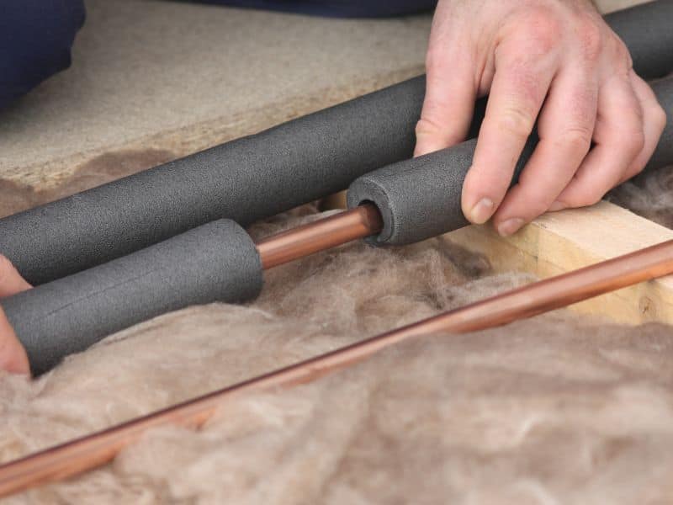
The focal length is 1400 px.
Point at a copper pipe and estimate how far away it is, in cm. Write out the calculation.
Pixel: (320, 236)
Edges: (260, 256), (379, 215)
Span in the image = √((379 − 260)² + (256 − 215)²) = 126 px
Real span ≈ 5.8 cm
Distance from the camera = focal length × real span / span in the image = 1400 × 5.8 / 126 = 64.4 cm
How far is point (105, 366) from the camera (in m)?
0.564
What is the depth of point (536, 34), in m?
0.681
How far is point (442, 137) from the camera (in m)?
0.702
